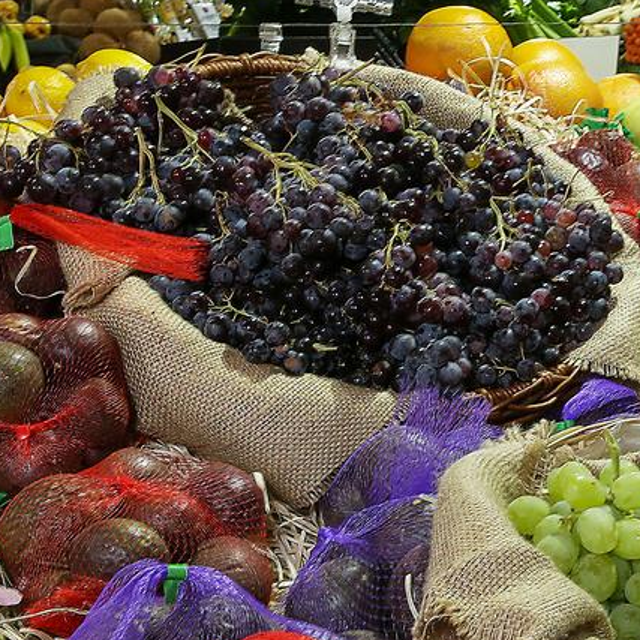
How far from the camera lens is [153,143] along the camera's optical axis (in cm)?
227

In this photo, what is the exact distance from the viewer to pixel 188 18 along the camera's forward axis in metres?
4.71

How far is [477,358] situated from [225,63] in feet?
2.64

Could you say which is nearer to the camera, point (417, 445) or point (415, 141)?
point (417, 445)

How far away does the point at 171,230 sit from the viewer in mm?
2168

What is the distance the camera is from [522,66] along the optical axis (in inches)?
128

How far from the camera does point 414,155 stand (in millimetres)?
2159

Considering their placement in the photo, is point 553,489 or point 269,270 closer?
point 553,489

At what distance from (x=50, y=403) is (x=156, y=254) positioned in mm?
318

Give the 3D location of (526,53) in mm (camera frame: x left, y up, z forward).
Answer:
(-514, 664, 3288)

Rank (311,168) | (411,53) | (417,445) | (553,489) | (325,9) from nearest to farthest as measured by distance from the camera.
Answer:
1. (553,489)
2. (417,445)
3. (311,168)
4. (411,53)
5. (325,9)

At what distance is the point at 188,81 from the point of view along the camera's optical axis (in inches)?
89.4

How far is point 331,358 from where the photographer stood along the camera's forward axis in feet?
6.63

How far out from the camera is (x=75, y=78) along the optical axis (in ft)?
11.2

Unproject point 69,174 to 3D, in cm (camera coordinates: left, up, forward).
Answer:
(41, 24, 222)

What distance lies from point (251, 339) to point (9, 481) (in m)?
0.42

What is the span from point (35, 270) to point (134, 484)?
2.05 ft

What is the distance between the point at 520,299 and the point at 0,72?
226cm

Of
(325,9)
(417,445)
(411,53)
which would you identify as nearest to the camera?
(417,445)

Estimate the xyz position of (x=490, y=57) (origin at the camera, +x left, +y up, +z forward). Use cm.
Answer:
(-37, 57, 288)

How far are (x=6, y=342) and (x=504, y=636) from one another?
1057mm

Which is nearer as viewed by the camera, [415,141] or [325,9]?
[415,141]

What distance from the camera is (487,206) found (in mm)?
2192
